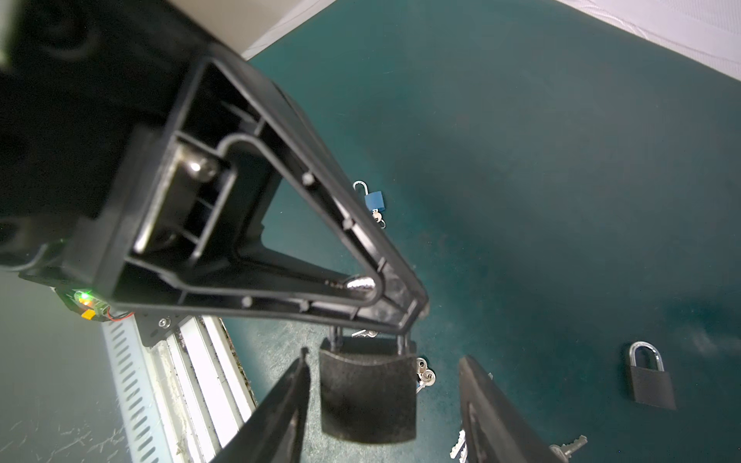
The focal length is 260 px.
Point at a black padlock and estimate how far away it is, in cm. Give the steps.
Position in the image: (367, 394)
Edge pixels: (320, 384), (416, 386)
Size in pixels = √((416 − 320)² + (386 − 384)²) = 96 px
Real size ≈ 3.0 cm
Depth = focal length × real size / size in pixels = 260 × 3.0 / 96 = 8.1 cm
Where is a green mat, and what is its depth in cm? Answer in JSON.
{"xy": [562, 201], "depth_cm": 32.4}
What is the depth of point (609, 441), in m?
0.234
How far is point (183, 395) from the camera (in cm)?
29.9
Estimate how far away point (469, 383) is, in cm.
8.5
